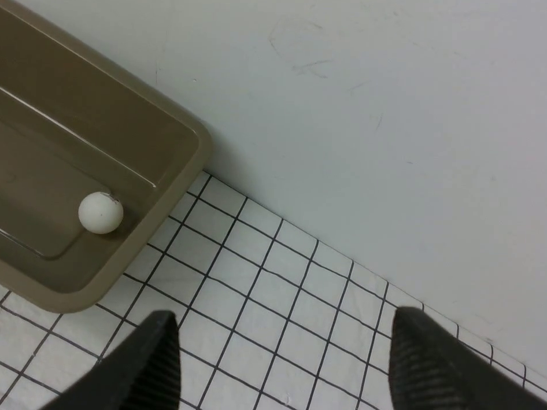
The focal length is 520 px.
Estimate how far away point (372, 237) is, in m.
0.56
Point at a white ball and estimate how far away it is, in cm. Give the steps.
Location: (99, 209)
Endpoints: (84, 197), (116, 228)
Apparent size = √((116 - 84)² + (228 - 197)²) = 45 px
Physical size ≈ 4.0 cm
Depth = focal length × physical size / apparent size = 520 × 4.0 / 45 = 46.2 cm
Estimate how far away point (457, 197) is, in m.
0.48
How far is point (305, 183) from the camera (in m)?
0.55
